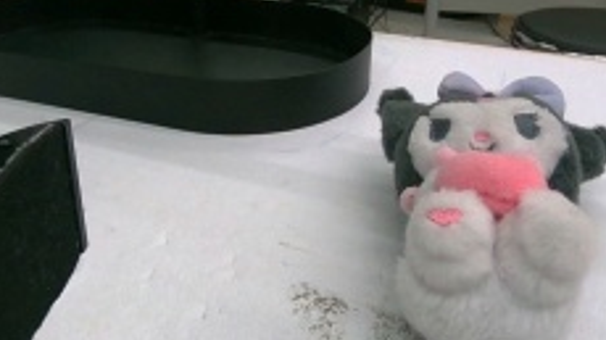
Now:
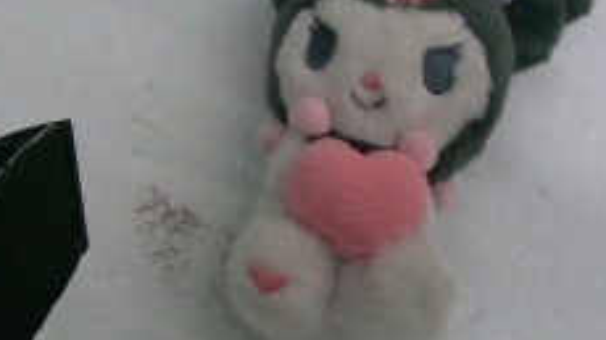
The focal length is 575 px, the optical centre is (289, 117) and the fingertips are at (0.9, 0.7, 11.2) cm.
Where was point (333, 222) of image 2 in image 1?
[484, 178]
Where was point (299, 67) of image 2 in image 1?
[426, 141]
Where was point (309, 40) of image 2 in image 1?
[430, 128]
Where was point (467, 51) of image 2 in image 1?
[542, 115]
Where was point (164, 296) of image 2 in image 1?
out of view
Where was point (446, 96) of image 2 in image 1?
[537, 138]
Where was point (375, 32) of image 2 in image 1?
[477, 111]
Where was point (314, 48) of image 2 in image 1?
[435, 131]
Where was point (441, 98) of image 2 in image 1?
[534, 140]
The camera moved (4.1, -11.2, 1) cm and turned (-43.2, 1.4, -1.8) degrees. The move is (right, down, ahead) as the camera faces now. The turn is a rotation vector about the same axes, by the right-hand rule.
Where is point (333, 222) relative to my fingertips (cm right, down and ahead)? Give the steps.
In image 1: (484, 178)
Lens distortion: small
Corrected for the turn = (484, 178) rotated by (43.2, -1.4, 1.8) degrees = (518, -308)
Parallax in y = -308 - 222 = -530 px
Pixels from centre = -308 - 117 = -425 px
Depth = (focal length × move down - pixels from centre × move ahead) / parallax = (575 × (-11.2) - (-425) × 1) / (-530) = (-6440 - (-425)) / (-530) = -6015 / (-530) = 11.3 cm
Right of the camera = (x - centre x) × depth / focal length = (333 - 289) × 11.3 / 575 = 0.9 cm
Down from the camera = (y - centre y) × depth / focal length = (222 - 117) × 11.3 / 575 = 2.1 cm
From the fingertips = (right, down, depth) - fingertips = (0.9, 2.1, 11.3) - (0.9, 0.7, 11.2) = (0.0, 1.4, 0.1) cm
If I closed now, would that point be between the fingertips? maybe
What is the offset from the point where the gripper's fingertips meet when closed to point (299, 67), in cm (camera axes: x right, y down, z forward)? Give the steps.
In image 1: (426, 141)
Lens distortion: small
Corrected for the turn = (426, 141) rotated by (43.2, -1.4, 1.8) degrees = (459, -371)
Parallax in y = -371 - 67 = -438 px
Pixels from centre = -371 - 117 = -488 px
Depth = (focal length × move down - pixels from centre × move ahead) / parallax = (575 × (-11.2) - (-488) × 1) / (-438) = (-6440 - (-488)) / (-438) = -5952 / (-438) = 13.6 cm
Right of the camera = (x - centre x) × depth / focal length = (299 - 289) × 13.6 / 575 = 0.2 cm
Down from the camera = (y - centre y) × depth / focal length = (67 - 117) × 13.6 / 575 = -1.2 cm
From the fingertips = (right, down, depth) - fingertips = (0.2, -1.2, 13.6) - (0.9, 0.7, 11.2) = (-0.7, -1.9, 2.4) cm
If I closed now, would that point be between the fingertips? no
